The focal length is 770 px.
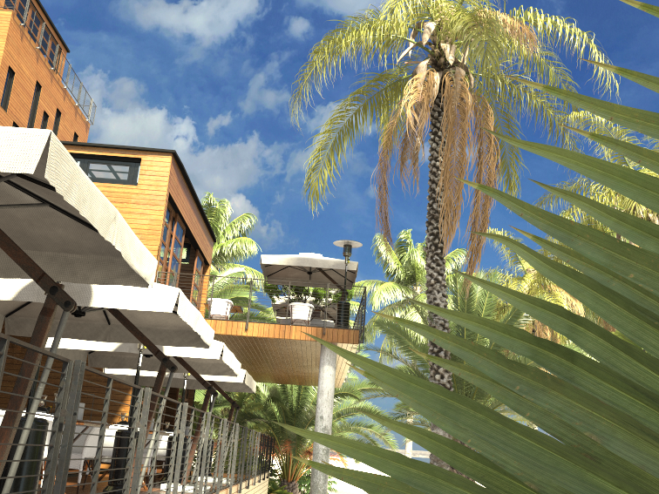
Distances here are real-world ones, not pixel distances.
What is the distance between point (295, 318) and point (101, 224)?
48.1 ft

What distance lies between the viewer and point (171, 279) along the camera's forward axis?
1965 centimetres

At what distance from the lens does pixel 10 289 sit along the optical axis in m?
6.61

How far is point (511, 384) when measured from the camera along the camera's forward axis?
0.47 m

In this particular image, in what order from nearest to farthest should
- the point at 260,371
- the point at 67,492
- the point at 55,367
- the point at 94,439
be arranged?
the point at 94,439, the point at 67,492, the point at 55,367, the point at 260,371

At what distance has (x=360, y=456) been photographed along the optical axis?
57 centimetres

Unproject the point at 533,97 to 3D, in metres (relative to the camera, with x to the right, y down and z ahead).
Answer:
(4.23, -3.10, 15.79)

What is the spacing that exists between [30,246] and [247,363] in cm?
1738

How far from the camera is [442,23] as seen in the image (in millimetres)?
14655

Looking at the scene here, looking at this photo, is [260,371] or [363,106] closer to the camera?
[363,106]

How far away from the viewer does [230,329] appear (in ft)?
56.5

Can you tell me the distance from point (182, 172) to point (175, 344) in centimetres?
1089

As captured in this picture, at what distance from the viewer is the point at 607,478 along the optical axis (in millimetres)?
415

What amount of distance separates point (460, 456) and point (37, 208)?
5109 millimetres

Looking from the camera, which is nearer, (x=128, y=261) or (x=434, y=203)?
(x=128, y=261)

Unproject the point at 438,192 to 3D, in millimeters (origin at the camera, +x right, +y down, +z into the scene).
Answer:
(2082, -1045, 14621)

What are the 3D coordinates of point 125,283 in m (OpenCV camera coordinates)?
(-1.47, 0.26, 5.63)

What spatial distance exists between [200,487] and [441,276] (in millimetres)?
6706

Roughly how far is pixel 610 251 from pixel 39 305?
29.3 feet

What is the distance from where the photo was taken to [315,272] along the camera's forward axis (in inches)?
797

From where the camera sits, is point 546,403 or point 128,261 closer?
point 546,403

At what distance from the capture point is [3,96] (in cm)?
2805

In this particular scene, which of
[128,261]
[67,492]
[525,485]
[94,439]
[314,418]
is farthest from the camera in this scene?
[314,418]
